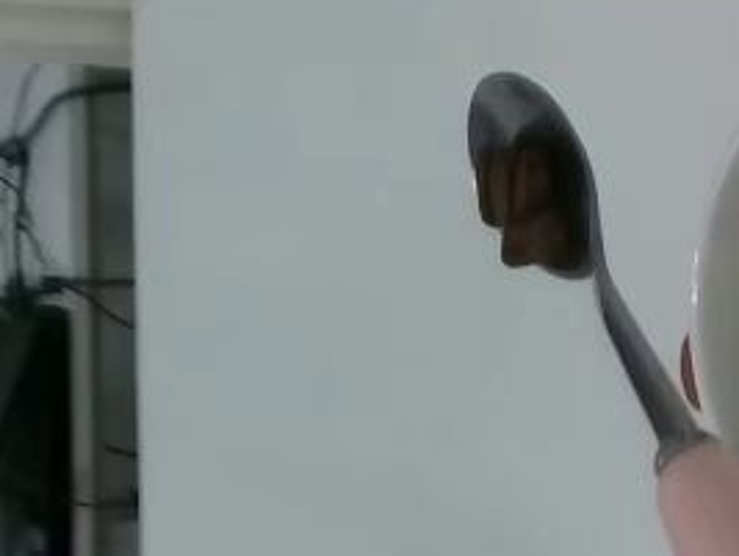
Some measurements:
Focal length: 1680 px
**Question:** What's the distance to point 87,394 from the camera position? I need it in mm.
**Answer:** 1282 mm

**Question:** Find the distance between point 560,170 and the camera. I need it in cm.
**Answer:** 22.0 cm

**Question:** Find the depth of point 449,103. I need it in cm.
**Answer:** 54.7 cm

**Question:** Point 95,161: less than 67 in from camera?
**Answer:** yes

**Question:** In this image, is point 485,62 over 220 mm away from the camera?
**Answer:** yes

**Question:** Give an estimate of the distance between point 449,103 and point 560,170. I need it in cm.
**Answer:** 33.0 cm

